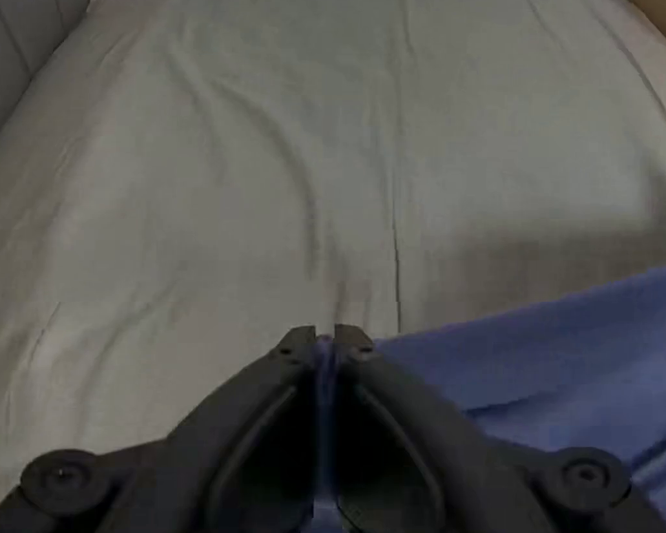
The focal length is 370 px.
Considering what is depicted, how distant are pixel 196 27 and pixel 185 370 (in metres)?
0.514

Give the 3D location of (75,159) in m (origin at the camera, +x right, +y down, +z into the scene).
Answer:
(-0.314, -0.113, 0.361)

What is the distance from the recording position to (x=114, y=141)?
37.3cm

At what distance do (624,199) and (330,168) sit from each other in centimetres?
36.0

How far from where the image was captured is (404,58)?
0.440 meters

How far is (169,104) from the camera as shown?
1.302 ft

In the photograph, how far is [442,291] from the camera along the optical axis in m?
0.311

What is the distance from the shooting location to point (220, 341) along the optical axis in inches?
11.42

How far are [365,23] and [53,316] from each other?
0.567 metres

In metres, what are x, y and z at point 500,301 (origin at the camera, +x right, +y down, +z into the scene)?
(0.148, 0.036, 0.308)

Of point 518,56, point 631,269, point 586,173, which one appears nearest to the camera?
point 631,269

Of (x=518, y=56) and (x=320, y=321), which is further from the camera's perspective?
(x=518, y=56)

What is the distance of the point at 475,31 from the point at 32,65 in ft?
2.549

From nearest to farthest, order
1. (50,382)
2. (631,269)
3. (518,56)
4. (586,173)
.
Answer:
1. (50,382)
2. (631,269)
3. (586,173)
4. (518,56)

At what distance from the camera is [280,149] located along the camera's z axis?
36.9 centimetres

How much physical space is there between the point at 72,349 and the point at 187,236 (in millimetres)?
154

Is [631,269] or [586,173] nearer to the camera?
[631,269]

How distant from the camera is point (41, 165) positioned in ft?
1.174

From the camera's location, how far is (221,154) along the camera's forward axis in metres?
0.365

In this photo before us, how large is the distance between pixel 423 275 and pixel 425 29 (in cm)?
41.0

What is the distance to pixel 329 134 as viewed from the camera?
379 millimetres

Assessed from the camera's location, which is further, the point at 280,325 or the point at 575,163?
the point at 575,163

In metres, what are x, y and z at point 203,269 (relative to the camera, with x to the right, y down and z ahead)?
(-0.114, 0.006, 0.314)
